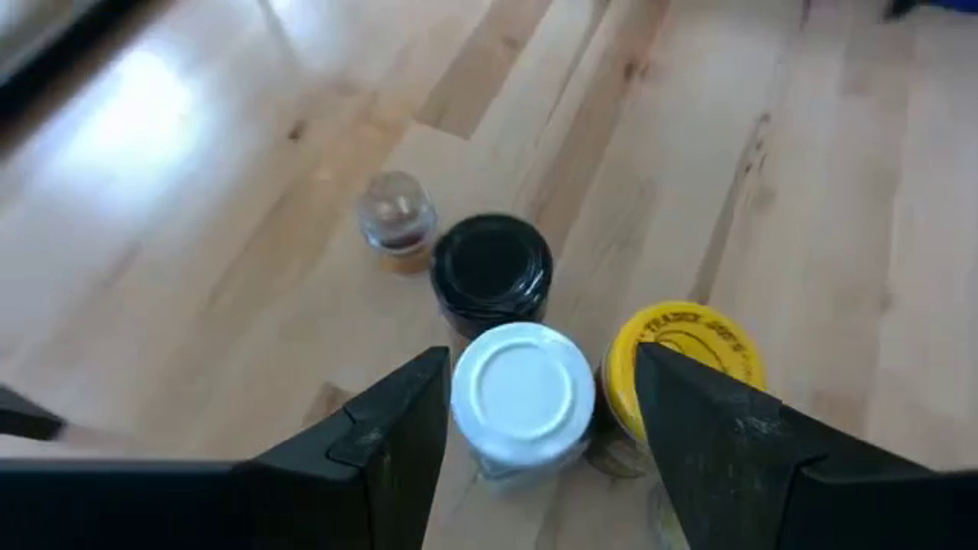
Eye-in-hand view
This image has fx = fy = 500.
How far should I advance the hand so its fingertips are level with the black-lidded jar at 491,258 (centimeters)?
about 7.5 cm
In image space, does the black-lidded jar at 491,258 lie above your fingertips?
yes
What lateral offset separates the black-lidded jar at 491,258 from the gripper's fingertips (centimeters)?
left: 1.1 cm
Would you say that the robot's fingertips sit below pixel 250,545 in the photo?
no
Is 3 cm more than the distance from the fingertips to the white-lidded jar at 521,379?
no
